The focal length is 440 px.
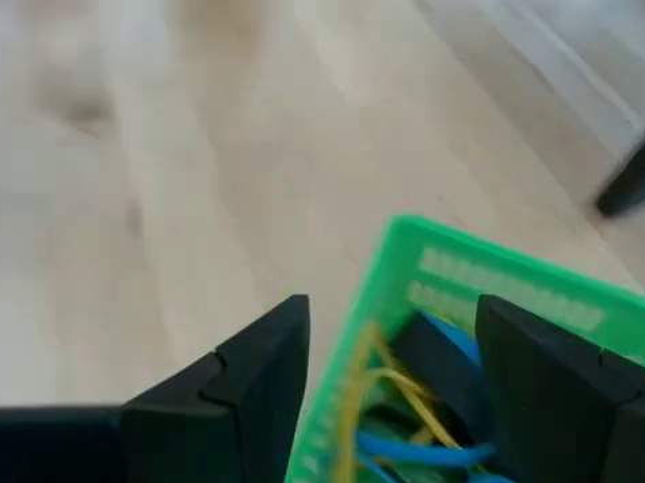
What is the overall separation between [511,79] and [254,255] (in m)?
0.223

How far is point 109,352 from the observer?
0.674ft

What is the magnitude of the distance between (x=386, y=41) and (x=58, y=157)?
0.231 meters

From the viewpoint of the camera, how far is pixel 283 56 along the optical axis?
31.2cm

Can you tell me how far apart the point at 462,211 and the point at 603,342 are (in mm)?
101

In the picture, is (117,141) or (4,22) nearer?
(117,141)

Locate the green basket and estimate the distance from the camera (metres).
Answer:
(573, 305), 0.170 metres

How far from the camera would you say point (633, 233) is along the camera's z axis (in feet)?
0.781

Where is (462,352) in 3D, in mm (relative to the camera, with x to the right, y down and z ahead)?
(56, 44, 171)

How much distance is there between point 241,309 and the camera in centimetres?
21.6

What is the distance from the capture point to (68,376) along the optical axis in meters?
0.200

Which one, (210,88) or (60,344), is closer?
(60,344)

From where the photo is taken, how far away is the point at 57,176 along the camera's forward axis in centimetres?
25.7

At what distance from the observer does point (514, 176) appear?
0.259 m

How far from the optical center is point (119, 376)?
0.200 metres

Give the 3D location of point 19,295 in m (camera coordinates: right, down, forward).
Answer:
(-0.143, 0.026, 0.220)

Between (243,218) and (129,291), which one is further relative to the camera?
(243,218)

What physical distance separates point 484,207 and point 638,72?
0.628 feet
